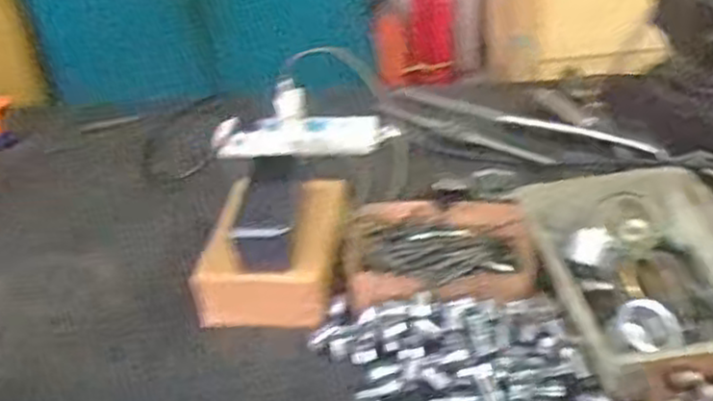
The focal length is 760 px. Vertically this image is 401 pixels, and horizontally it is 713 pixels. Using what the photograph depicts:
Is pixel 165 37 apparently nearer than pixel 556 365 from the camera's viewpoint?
No

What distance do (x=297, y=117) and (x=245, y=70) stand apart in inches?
62.28

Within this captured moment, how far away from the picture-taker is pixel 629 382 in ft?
1.967

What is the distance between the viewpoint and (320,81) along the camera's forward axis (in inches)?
39.28

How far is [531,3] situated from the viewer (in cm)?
236.6

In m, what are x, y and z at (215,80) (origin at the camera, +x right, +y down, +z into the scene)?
(-0.465, -0.396, 2.502)

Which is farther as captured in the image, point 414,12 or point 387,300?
point 414,12

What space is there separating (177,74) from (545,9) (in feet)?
3.906

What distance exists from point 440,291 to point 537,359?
0.330ft

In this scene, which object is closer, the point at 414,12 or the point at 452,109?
the point at 452,109

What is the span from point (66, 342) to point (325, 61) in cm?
47.7

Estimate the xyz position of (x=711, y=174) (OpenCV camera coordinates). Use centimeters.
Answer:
(40.5, -3.0, 86.9)

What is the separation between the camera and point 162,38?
2.461 metres

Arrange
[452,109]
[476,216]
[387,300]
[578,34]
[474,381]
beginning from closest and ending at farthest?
[474,381] → [387,300] → [476,216] → [452,109] → [578,34]

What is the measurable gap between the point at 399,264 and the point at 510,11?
1856mm

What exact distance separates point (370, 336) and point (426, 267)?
3.43 inches

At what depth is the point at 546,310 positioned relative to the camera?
0.676 m

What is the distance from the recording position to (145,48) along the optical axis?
2.461m

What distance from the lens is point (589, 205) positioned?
76.2cm

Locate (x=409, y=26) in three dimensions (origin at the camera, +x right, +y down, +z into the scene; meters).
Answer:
(0.171, -0.564, 2.464)

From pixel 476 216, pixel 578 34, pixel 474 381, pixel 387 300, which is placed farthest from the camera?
pixel 578 34

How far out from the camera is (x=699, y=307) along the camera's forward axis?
0.656m

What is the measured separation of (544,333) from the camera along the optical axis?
66.9 centimetres
